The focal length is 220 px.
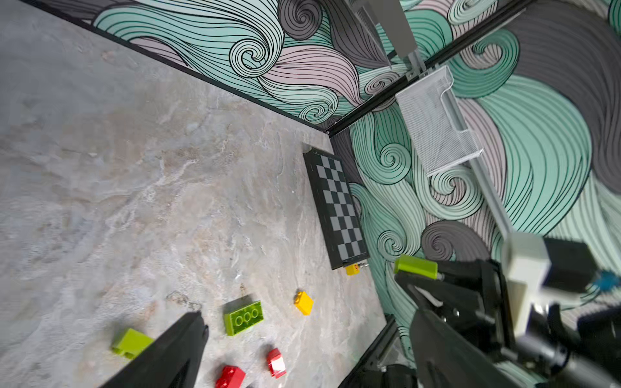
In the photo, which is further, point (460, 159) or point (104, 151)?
point (460, 159)

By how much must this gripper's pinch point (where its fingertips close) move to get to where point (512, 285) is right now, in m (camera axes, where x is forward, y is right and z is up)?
(0.102, 0.187, -0.025)

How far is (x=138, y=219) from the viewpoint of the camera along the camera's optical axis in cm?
32.3

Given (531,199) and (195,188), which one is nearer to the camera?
(195,188)

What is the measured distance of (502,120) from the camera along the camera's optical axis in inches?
24.88

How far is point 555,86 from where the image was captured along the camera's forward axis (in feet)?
1.86

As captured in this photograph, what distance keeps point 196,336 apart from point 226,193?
384 millimetres

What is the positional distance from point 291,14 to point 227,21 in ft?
0.46

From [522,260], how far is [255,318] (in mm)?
378

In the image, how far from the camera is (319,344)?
19.68 inches

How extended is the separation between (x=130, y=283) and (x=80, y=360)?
0.08 m

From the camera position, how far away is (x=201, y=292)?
0.35 metres

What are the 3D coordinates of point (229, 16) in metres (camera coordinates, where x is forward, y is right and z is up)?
(0.442, -0.157, 0.345)

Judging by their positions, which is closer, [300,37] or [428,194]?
[300,37]

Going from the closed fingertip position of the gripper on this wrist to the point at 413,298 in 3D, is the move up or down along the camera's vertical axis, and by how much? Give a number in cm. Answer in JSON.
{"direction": "down", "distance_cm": 6.5}

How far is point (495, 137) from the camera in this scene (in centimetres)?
64.2

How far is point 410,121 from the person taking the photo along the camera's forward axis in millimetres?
703

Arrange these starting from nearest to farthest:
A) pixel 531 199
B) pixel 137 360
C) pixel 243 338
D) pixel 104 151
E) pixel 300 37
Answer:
pixel 137 360
pixel 104 151
pixel 243 338
pixel 300 37
pixel 531 199

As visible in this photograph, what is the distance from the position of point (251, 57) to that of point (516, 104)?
737 millimetres

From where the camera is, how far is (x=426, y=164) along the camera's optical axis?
2.210ft

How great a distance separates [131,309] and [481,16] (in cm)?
101.2

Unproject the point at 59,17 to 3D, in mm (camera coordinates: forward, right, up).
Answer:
(343, -389, 266)

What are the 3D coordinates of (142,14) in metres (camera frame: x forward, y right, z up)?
(0.390, -0.293, 0.307)

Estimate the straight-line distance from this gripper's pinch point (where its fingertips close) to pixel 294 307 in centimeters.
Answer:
42.7

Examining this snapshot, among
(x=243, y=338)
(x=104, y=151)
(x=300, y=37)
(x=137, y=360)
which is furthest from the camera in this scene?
(x=300, y=37)

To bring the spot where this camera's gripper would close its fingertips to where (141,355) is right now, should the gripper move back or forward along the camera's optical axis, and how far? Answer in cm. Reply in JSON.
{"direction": "back", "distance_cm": 2.6}

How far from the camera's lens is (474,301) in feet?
0.74
